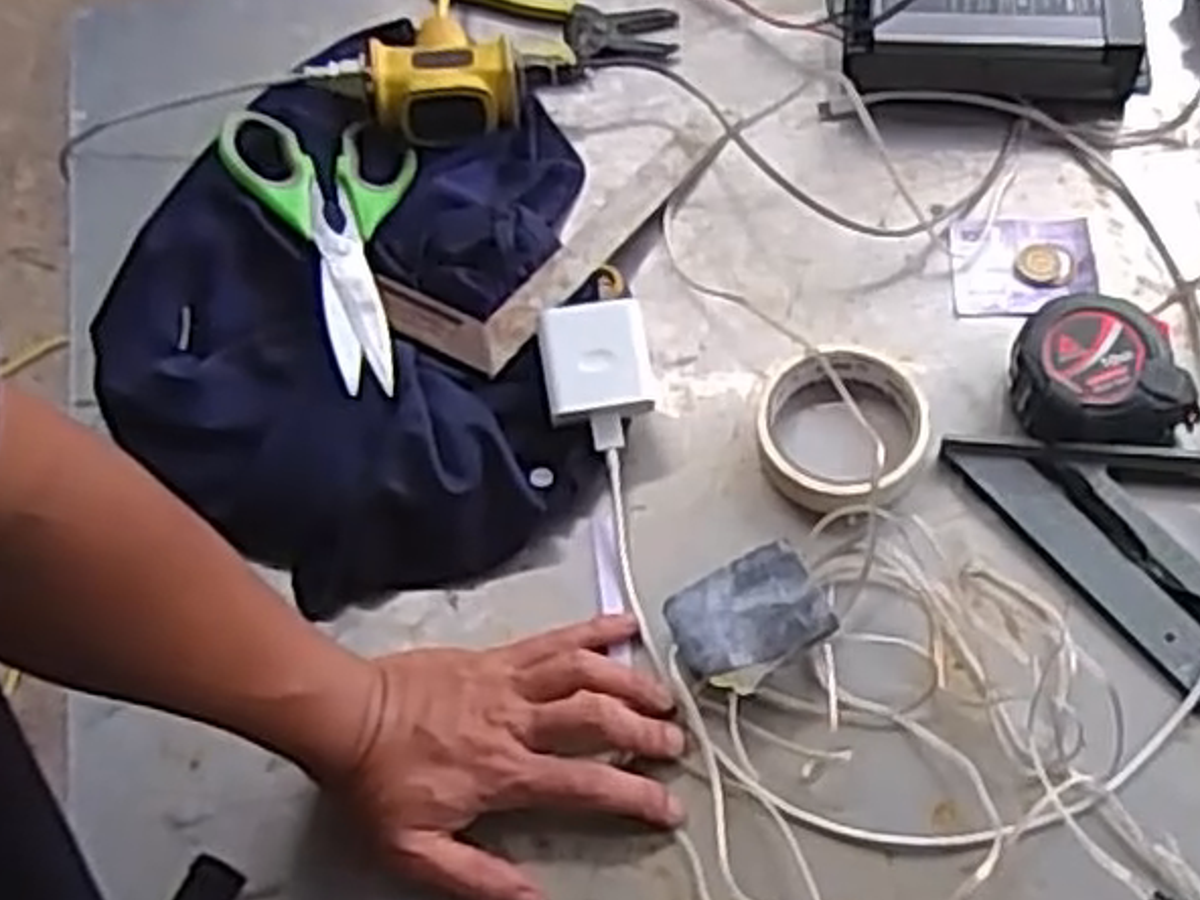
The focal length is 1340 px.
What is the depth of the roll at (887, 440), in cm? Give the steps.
Endpoints: (755, 431), (934, 431)
Actual size ≈ 9.3 cm
Size in pixels = 934 - 755 = 179 px
Distance = focal length × actual size / size in pixels = 1340 × 9.3 / 179 = 69.6 cm
